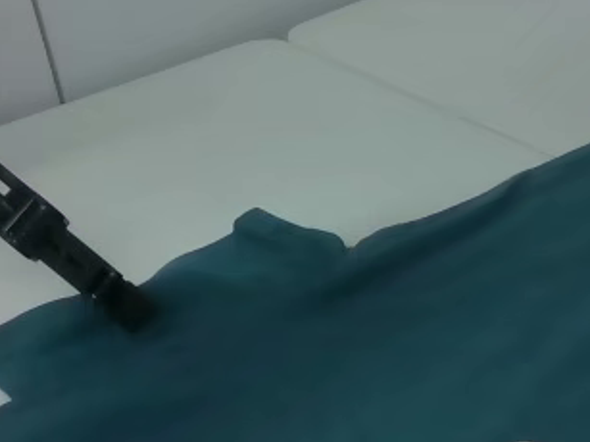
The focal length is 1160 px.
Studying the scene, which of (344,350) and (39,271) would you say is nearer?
(344,350)

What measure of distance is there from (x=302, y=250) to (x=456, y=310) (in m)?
0.102

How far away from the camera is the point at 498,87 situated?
0.769 meters

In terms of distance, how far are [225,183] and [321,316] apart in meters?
0.181

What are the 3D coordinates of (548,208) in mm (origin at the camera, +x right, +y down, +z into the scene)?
(132, -7, 610)

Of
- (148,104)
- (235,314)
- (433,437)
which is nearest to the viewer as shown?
(433,437)

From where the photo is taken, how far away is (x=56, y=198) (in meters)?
0.734

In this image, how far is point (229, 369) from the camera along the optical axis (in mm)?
526

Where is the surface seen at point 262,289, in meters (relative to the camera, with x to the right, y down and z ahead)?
(-0.016, 0.034, 0.586)

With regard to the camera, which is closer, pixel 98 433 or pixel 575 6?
pixel 98 433

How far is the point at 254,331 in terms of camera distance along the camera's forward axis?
55.0cm

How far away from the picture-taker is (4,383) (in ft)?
1.820

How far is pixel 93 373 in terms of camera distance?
542 mm

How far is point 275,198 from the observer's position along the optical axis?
26.85 inches

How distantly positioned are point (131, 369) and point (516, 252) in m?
0.196

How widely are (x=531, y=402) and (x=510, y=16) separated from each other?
1.533 ft

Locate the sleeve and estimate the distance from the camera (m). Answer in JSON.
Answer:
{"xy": [200, 306], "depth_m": 0.581}

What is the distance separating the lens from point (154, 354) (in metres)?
0.547
